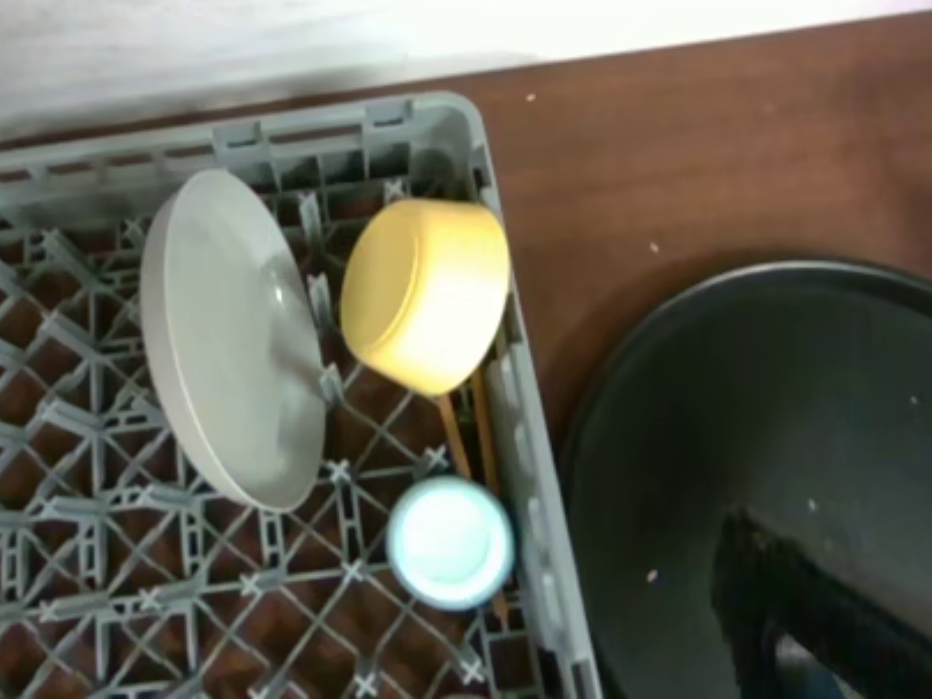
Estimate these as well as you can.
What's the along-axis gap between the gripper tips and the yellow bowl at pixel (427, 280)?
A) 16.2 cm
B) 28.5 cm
B
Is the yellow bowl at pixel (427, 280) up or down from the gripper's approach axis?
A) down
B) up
A
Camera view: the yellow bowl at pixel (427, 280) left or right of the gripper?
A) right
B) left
A
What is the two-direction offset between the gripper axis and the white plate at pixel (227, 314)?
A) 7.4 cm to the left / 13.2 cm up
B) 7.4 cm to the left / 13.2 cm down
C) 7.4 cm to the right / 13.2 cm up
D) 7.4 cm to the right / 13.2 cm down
B
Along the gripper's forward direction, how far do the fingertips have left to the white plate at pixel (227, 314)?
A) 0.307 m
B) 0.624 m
A
